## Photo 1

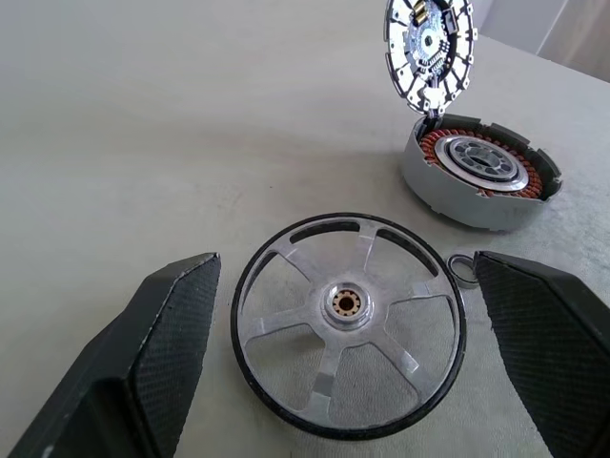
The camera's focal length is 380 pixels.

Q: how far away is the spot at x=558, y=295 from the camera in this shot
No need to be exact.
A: 7 cm
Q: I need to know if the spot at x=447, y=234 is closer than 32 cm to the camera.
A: Yes
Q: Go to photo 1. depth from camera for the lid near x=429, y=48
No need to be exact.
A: 21 cm
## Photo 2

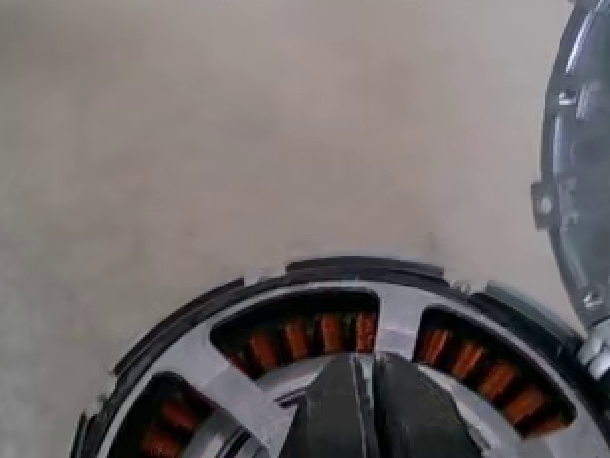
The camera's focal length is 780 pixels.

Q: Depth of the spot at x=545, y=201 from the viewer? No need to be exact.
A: 12 cm
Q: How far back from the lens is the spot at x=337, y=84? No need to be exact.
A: 21 cm
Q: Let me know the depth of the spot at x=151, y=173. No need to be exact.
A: 19 cm
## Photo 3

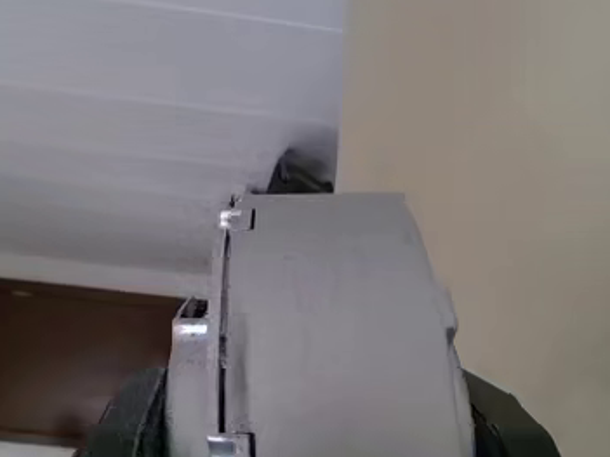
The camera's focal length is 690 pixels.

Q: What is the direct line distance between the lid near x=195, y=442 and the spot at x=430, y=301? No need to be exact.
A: 3 cm
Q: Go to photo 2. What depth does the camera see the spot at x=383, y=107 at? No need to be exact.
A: 21 cm
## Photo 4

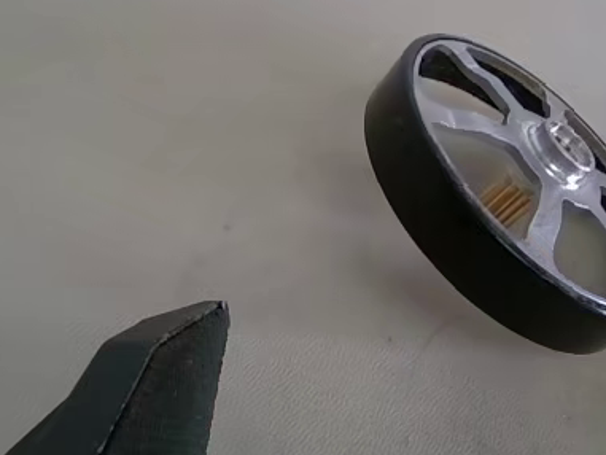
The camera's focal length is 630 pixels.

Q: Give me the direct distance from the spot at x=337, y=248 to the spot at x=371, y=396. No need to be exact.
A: 4 cm
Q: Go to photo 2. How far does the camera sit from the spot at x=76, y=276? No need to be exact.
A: 17 cm
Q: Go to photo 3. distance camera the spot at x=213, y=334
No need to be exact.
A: 8 cm
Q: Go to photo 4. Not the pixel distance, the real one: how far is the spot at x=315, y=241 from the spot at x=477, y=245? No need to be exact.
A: 4 cm
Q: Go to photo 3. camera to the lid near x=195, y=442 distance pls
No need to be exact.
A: 7 cm
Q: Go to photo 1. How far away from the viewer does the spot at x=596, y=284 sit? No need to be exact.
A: 20 cm
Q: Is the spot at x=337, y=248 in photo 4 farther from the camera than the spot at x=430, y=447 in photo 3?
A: Yes
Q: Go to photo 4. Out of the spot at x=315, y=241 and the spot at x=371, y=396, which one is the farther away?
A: The spot at x=315, y=241
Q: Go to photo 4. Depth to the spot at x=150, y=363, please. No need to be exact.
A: 7 cm
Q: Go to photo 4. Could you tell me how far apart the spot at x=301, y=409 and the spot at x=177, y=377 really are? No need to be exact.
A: 5 cm
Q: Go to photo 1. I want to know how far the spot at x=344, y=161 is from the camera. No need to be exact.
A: 25 cm
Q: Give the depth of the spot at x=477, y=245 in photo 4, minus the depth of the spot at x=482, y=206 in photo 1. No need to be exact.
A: -6 cm
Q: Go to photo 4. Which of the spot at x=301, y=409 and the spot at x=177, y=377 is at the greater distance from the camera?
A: The spot at x=301, y=409
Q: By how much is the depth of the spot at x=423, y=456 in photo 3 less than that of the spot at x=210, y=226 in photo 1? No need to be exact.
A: 11 cm
